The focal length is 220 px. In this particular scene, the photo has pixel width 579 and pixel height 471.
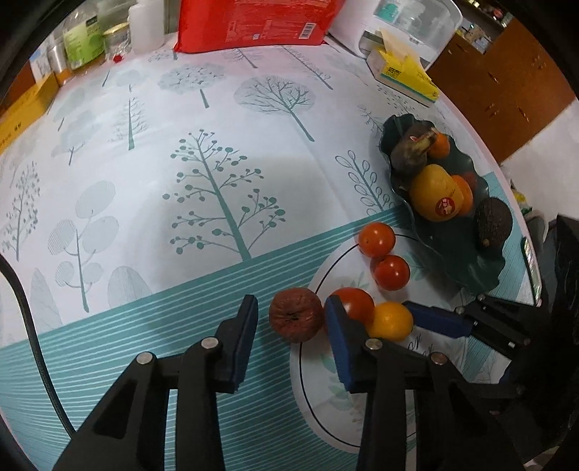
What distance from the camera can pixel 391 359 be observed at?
2.62 inches

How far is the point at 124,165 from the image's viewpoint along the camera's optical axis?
0.142 meters

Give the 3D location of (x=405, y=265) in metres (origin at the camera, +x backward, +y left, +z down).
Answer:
(-0.148, -0.087, 0.015)

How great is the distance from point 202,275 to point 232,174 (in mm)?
81

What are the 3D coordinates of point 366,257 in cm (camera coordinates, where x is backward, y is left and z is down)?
(-16.8, -6.1, 0.9)

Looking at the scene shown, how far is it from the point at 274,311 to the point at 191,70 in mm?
300

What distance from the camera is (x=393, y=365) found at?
63 mm

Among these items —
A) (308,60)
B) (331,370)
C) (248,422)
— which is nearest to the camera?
(248,422)

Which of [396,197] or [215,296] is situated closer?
[215,296]

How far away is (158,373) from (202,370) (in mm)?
20

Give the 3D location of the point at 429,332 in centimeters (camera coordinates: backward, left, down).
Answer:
(-16.1, -12.7, 7.8)

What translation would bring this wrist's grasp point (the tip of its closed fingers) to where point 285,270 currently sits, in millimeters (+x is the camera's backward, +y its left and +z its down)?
(-18, 2, -18)

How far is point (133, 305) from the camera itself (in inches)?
4.55

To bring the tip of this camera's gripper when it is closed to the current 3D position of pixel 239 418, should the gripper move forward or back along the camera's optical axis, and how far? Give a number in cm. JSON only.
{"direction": "back", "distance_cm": 2.2}

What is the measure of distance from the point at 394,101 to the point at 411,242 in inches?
10.31

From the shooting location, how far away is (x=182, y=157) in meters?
0.158

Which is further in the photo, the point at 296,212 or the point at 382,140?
the point at 382,140

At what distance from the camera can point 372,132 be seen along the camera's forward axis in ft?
0.746

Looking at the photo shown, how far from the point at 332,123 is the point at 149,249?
8.41 inches

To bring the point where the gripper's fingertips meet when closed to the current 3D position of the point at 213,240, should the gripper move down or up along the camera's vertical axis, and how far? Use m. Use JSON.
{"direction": "up", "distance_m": 0.038}

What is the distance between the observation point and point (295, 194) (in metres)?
0.171

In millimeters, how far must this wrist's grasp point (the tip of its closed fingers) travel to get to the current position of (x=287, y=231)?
53

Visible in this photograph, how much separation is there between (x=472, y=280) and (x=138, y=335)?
0.297 m

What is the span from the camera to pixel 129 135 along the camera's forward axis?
0.498ft

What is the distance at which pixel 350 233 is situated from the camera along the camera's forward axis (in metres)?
0.171

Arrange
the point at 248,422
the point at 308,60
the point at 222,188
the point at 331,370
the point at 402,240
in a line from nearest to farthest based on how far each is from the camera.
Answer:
the point at 248,422 < the point at 331,370 < the point at 222,188 < the point at 402,240 < the point at 308,60
